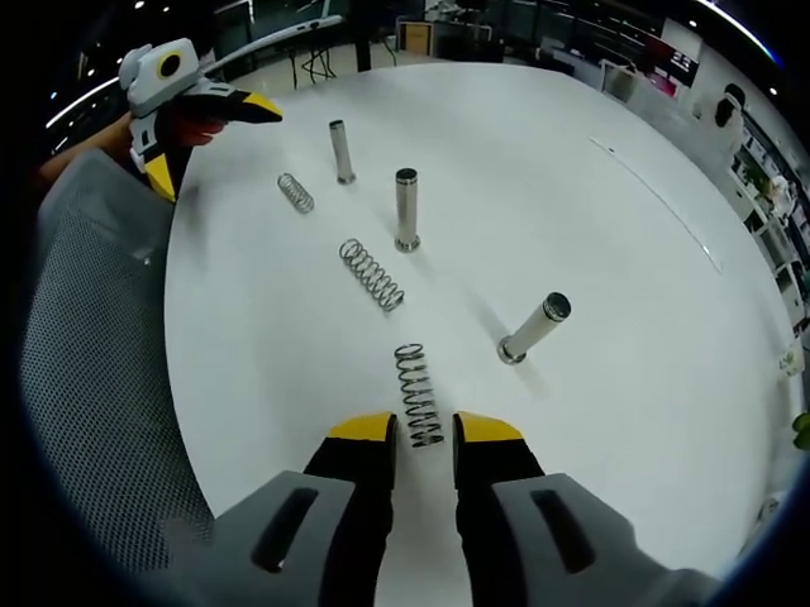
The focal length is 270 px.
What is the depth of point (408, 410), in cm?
12.7
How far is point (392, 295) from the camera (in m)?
0.155
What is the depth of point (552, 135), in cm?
28.4
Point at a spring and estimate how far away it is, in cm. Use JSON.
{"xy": [415, 386], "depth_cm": 13.3}
